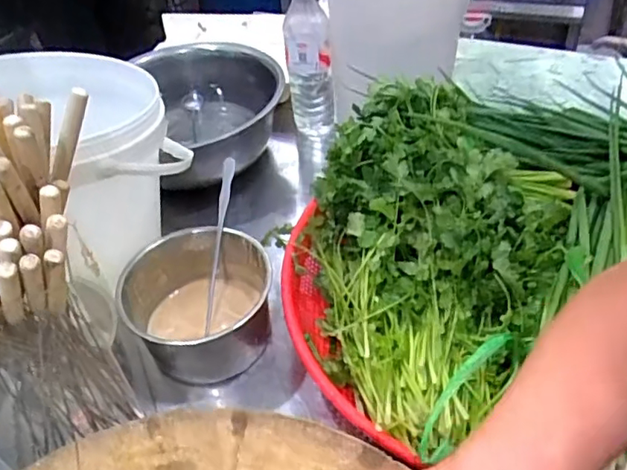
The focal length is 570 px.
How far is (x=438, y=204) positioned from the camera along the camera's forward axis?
597 mm

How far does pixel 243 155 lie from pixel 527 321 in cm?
45.0

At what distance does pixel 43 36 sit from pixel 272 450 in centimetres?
159.3

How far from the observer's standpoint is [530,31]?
5.121 feet

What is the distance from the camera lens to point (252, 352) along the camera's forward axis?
0.590 metres

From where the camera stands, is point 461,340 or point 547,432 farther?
point 461,340

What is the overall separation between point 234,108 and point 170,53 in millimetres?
122

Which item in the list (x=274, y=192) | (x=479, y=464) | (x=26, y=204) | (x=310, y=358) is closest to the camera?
(x=479, y=464)

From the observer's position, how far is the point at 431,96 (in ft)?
2.077

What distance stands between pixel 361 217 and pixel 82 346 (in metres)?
0.307

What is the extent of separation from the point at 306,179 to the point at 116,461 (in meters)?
0.514

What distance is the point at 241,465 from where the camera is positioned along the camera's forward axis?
1.317 feet

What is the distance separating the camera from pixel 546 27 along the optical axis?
1.571 metres

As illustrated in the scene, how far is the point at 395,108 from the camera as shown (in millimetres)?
634

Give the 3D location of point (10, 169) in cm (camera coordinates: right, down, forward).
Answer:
(-17.6, -3.8, 32.7)

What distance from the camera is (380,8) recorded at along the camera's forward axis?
716 mm

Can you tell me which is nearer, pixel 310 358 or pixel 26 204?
pixel 26 204

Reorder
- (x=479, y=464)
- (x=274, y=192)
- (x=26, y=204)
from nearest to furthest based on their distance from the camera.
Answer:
(x=479, y=464) < (x=26, y=204) < (x=274, y=192)

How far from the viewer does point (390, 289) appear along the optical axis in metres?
0.549

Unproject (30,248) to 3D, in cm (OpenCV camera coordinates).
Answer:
(-16.2, 0.7, 32.0)

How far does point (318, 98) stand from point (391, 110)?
0.211 meters

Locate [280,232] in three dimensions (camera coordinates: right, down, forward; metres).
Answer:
(-0.037, -0.003, 0.641)
